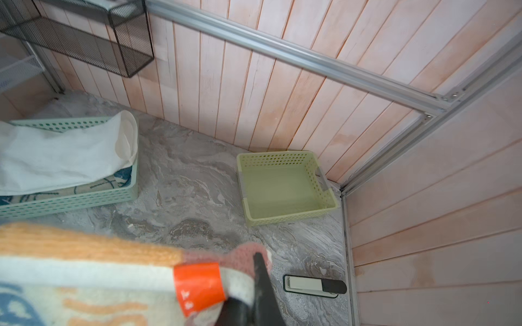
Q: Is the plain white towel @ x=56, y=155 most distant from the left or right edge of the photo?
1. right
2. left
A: 1. right
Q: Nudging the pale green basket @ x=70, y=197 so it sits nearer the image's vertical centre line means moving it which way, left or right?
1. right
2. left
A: 1. right
